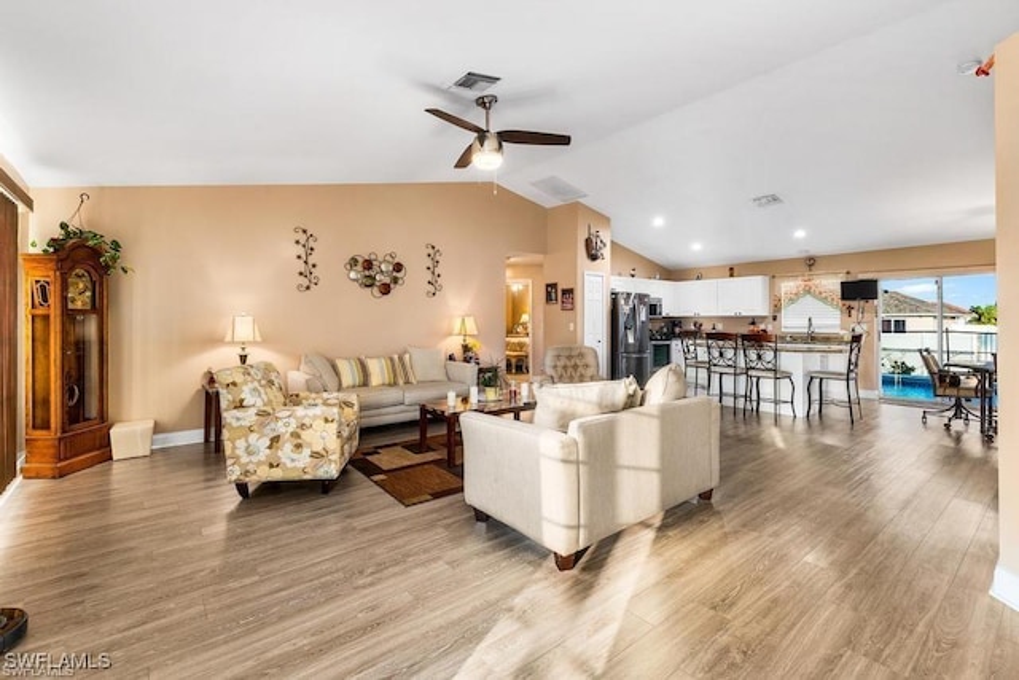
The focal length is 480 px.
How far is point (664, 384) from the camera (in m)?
3.13
